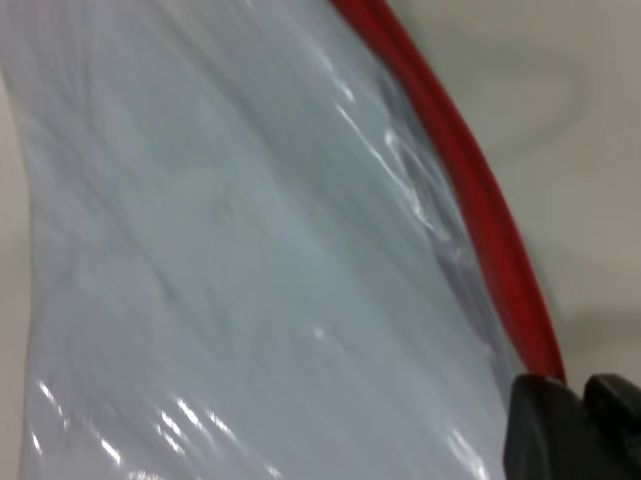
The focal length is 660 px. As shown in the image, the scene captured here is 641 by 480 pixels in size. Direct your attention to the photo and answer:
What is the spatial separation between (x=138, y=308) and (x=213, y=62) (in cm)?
10.7

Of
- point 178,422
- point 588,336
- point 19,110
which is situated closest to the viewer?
point 588,336

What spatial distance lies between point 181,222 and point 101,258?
41 millimetres

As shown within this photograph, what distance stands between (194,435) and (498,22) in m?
0.193

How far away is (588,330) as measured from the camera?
22.1cm

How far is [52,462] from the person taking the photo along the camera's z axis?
0.895 feet

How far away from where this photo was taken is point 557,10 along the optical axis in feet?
0.795

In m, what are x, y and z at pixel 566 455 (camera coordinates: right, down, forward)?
(0.035, 0.031, 0.097)

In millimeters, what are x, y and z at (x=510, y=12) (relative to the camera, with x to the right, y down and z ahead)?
(69, -83, 247)

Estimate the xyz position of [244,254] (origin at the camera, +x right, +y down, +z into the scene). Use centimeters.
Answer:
(-2.9, 0.6, 25.1)

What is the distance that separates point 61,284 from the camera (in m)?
0.286

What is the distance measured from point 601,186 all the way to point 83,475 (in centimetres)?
22.5

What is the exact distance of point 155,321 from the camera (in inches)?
10.58

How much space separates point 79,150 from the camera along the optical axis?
0.293 metres

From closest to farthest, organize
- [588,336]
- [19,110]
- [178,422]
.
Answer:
[588,336], [178,422], [19,110]

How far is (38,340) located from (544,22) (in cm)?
23.9

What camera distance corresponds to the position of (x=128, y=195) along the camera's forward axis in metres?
0.282

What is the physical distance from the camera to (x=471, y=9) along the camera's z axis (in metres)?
0.252

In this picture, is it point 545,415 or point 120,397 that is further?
point 120,397

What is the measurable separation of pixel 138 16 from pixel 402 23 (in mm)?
119

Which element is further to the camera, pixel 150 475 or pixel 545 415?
pixel 150 475

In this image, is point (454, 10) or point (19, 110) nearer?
point (454, 10)

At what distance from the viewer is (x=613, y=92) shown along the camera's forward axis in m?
0.232
